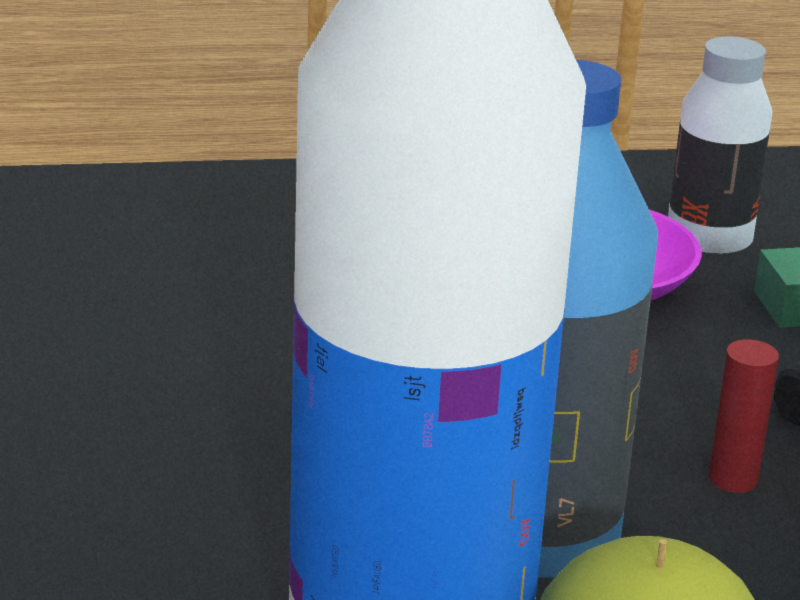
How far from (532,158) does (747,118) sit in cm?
42.1

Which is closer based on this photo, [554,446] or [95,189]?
[554,446]

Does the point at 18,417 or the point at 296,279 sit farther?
the point at 18,417

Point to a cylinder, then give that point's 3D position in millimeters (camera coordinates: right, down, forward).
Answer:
(743, 415), at (141, 47, 781)

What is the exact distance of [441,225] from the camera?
0.557 meters

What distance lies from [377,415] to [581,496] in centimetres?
16.0

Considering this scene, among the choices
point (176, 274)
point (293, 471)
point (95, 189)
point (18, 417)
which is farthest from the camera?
point (95, 189)

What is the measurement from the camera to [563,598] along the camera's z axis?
2.077 ft

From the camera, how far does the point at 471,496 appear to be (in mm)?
609

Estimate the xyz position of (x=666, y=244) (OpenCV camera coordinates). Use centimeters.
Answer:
(13.5, -2.8, 96.3)

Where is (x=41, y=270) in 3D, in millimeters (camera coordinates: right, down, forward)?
(-177, -15, 940)

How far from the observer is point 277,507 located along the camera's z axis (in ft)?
2.550

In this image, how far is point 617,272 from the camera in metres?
0.682

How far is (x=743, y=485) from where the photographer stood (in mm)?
799

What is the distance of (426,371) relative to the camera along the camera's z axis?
582 mm

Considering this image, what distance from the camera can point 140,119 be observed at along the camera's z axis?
2.918 m

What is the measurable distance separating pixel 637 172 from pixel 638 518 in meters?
0.329

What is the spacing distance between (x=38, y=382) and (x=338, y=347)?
29.9cm
